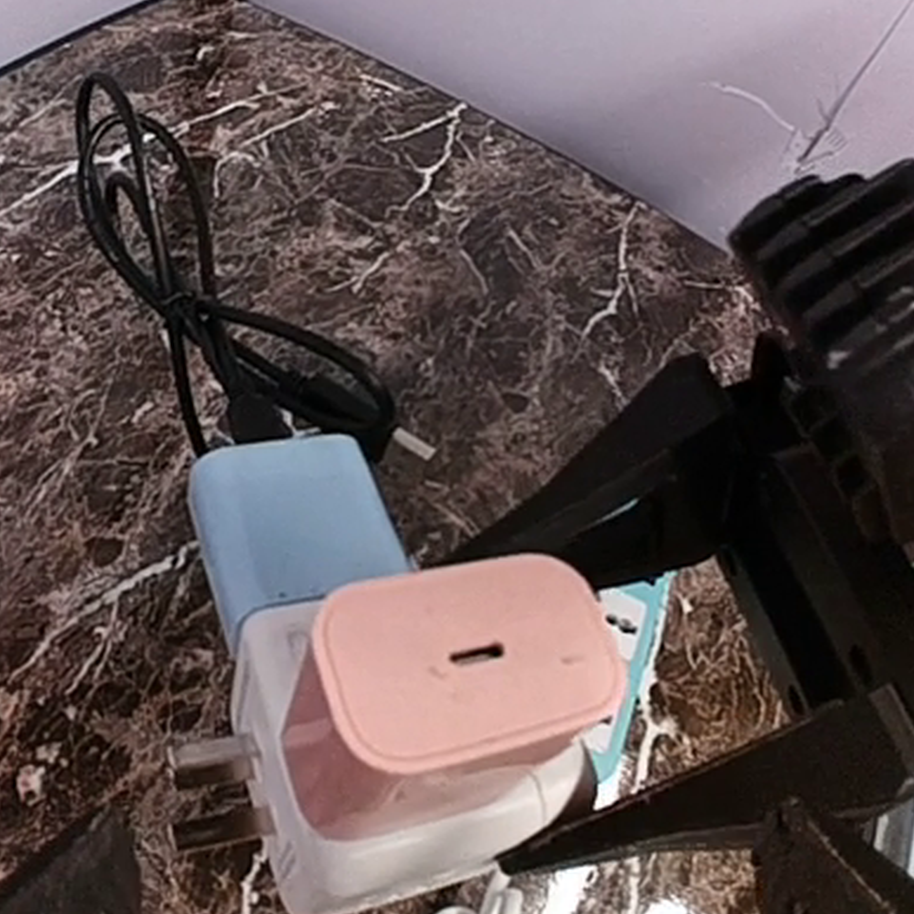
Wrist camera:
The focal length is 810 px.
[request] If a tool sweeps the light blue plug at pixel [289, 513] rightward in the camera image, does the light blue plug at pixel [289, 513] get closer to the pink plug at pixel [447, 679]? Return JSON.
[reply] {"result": "yes"}
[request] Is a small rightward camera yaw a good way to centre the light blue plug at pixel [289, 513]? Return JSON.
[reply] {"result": "no"}
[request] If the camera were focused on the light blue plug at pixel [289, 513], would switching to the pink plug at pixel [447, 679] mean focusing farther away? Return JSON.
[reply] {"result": "no"}
